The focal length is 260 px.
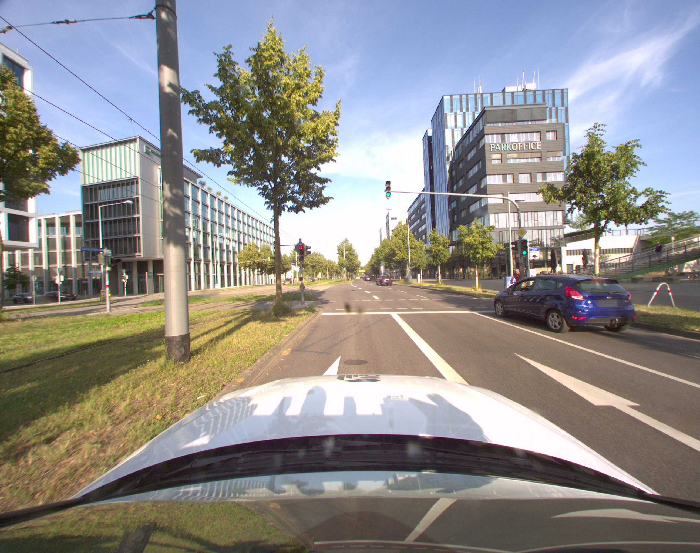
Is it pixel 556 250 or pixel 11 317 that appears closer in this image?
pixel 11 317

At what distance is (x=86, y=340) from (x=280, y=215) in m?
7.36

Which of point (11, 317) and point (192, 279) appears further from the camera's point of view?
point (192, 279)

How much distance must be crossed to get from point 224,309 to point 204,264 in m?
68.2

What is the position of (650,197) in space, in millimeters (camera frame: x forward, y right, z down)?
(8448, 9533, -2471)

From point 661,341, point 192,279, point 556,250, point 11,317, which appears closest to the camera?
point 661,341

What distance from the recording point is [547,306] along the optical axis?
6.90 meters

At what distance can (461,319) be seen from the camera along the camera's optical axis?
8.74 meters

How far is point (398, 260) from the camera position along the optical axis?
44.6 metres

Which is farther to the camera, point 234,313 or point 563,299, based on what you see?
point 234,313

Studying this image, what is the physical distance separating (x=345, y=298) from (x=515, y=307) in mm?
10955

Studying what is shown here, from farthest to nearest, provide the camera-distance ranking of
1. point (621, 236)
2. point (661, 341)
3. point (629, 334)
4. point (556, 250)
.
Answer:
1. point (621, 236)
2. point (556, 250)
3. point (629, 334)
4. point (661, 341)

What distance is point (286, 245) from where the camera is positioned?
1378 centimetres

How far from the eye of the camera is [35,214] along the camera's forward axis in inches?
1204

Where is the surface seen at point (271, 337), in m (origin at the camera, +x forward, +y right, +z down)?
(5.98, -1.91, 1.41)

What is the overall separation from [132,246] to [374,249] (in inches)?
2123

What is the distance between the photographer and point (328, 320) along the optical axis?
898 cm

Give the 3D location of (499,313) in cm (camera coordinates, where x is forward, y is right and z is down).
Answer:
(1000, 551, 144)

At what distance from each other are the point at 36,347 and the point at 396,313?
32.5 feet

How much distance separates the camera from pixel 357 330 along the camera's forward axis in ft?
24.1

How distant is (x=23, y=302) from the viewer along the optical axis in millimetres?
42403

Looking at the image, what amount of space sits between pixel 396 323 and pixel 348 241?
59.6m

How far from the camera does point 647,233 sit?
114 ft
